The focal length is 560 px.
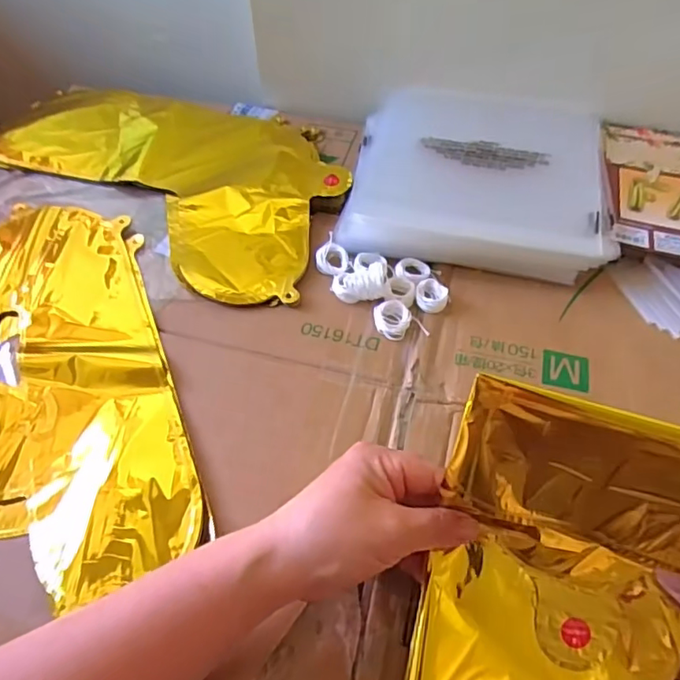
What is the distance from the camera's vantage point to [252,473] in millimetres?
379

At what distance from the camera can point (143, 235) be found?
0.520 metres

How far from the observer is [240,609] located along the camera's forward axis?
0.869 ft

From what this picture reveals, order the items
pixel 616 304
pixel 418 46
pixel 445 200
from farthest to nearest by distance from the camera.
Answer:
pixel 418 46
pixel 445 200
pixel 616 304

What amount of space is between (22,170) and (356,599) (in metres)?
0.556

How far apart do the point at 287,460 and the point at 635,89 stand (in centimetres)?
60.9

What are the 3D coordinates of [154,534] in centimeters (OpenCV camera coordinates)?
(-11.8, 12.3, 34.6)

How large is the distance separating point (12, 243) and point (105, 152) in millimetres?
161

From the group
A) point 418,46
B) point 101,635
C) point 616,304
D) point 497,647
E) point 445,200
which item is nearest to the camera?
point 101,635

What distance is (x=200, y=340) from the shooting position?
45.0 centimetres

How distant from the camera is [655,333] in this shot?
45.1 cm

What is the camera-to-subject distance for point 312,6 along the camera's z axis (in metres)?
0.694

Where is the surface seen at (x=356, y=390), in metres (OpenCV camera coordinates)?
(0.012, 0.038, 0.420)

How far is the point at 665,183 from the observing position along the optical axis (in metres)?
0.538

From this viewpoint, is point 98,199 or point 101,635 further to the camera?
point 98,199

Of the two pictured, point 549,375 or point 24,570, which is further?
point 549,375

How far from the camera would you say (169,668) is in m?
0.248

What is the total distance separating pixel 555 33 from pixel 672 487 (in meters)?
0.649

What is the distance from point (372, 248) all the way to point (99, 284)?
23.9 cm

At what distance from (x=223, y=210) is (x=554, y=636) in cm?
43.1

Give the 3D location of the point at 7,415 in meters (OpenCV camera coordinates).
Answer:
(-0.247, 0.056, 0.404)

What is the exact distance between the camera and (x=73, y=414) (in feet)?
1.343

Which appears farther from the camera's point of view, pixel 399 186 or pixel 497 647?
pixel 399 186
